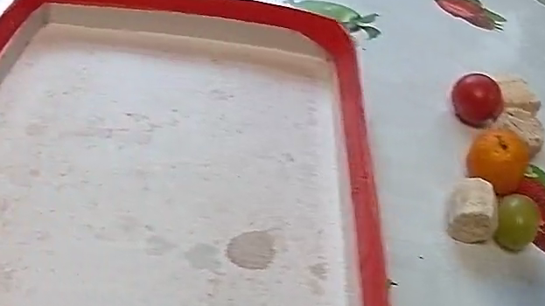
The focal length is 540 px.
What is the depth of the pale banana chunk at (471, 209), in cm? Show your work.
True span: about 3.2 cm
Endpoints: (471, 177), (471, 242)
Apparent span = 242 - 177 = 65 px
Depth = focal length * true span / apparent span = 540 * 3.2 / 65 = 26.6 cm
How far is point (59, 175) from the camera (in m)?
0.233
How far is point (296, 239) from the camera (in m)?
0.238
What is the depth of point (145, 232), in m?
0.223
